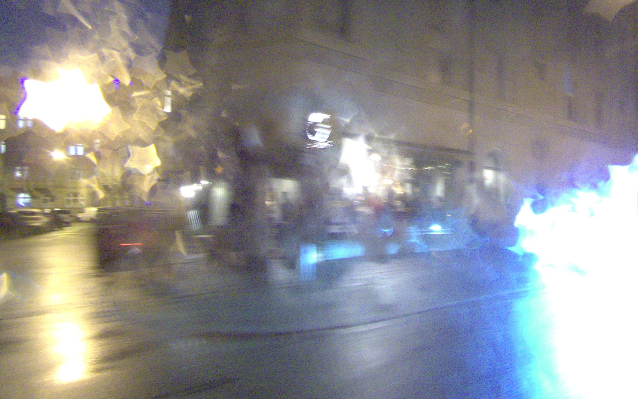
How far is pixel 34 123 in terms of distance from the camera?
4799 cm

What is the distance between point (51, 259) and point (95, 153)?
149 ft

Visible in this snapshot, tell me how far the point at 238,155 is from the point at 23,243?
11420mm

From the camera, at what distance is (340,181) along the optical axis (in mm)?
9029

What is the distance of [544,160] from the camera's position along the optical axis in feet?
47.7

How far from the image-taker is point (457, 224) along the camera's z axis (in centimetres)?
1146

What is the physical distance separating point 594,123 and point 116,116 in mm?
49306

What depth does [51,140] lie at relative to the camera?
48.0 metres

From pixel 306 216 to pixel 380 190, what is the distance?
7732mm

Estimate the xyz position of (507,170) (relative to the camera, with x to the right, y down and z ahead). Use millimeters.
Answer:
(7426, -1219, 13062)

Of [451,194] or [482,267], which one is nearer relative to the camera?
[482,267]

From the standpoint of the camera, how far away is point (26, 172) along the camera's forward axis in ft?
157

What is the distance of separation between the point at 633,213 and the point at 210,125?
2404cm

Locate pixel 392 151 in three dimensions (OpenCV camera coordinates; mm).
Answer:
(2157, -1487, 9977)

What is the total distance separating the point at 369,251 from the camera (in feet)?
30.9

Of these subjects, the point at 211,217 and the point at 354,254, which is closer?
the point at 354,254

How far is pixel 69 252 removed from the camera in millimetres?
11206

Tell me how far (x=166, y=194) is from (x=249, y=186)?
7.05ft

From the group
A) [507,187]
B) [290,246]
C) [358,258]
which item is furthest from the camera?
[507,187]

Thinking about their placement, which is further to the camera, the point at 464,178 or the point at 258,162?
the point at 464,178

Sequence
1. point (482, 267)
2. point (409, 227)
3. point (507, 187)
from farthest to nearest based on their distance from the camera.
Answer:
point (507, 187) > point (409, 227) > point (482, 267)

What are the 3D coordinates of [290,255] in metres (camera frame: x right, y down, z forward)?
(-0.61, 1.03, 6.52)

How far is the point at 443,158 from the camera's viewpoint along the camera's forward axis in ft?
36.8
